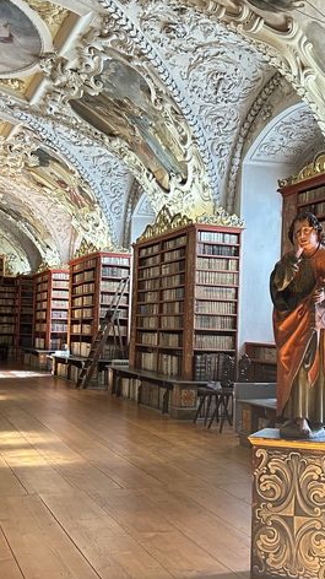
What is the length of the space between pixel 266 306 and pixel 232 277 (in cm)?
88

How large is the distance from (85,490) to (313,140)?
8.56 metres

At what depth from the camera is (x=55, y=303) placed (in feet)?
91.8

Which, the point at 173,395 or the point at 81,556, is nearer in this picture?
the point at 81,556

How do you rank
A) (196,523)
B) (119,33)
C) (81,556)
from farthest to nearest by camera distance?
(119,33)
(196,523)
(81,556)

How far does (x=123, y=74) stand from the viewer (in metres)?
13.4

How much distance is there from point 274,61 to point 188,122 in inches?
118

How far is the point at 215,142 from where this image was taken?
534 inches

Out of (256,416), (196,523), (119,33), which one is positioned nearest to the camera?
(196,523)

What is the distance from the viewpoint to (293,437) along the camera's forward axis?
176 inches

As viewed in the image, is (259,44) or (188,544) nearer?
(188,544)

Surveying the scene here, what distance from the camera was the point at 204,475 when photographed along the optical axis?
7.94 meters

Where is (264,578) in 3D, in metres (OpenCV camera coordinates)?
(0.63, 1.79, 4.38)

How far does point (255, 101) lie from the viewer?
1300cm

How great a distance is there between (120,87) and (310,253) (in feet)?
32.4

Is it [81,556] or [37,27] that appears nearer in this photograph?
[81,556]

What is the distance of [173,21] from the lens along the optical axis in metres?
11.4

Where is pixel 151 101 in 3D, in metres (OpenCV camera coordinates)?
(-0.19, -3.46, 13.47)

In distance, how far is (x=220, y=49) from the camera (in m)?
12.0

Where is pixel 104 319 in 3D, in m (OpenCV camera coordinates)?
(-1.61, 0.85, 20.39)

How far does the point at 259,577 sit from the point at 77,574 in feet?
3.84

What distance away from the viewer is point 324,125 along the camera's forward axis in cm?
999

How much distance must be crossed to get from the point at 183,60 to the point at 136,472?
7367mm
